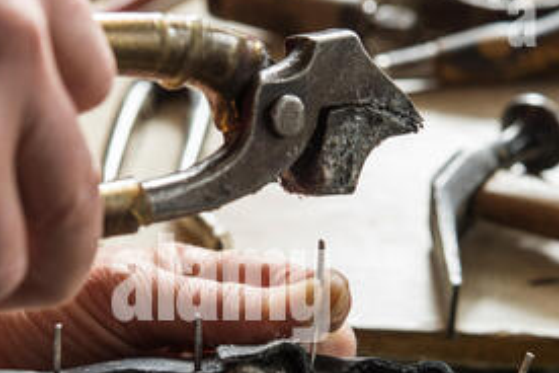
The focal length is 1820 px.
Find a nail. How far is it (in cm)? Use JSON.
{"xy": [318, 301], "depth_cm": 39.9}
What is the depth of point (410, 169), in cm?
59.6
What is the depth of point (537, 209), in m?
0.538
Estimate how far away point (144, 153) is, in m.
0.598
